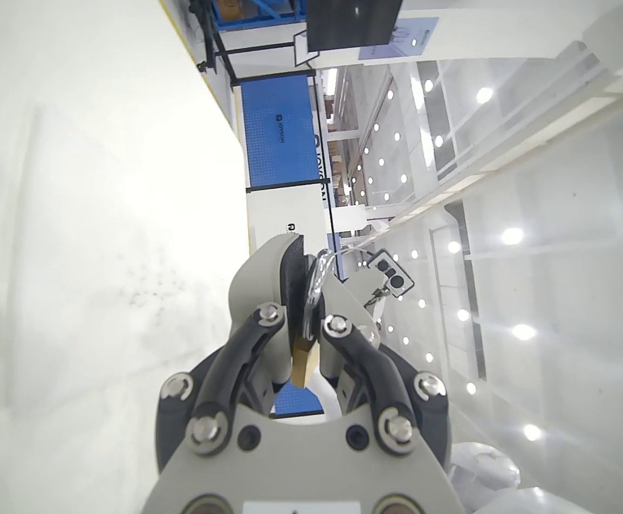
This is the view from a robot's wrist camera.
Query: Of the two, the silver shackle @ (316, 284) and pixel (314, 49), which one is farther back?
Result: pixel (314, 49)
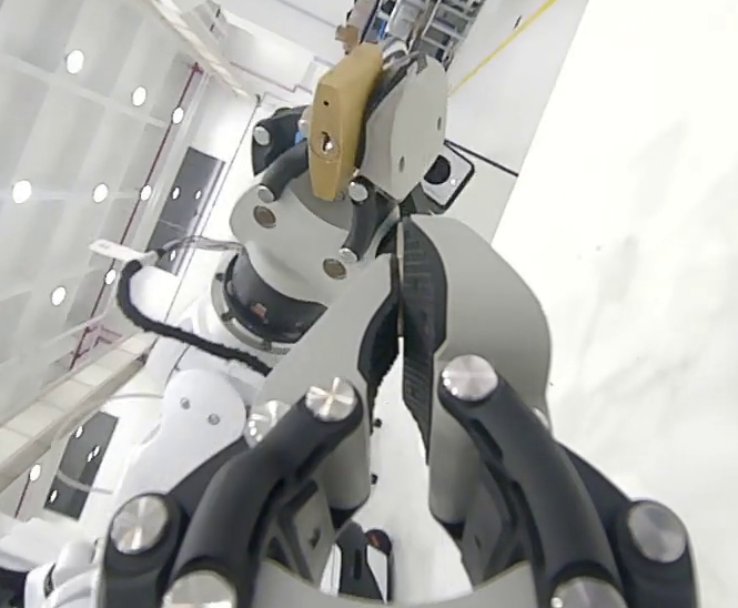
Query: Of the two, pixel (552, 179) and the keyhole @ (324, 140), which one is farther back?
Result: pixel (552, 179)
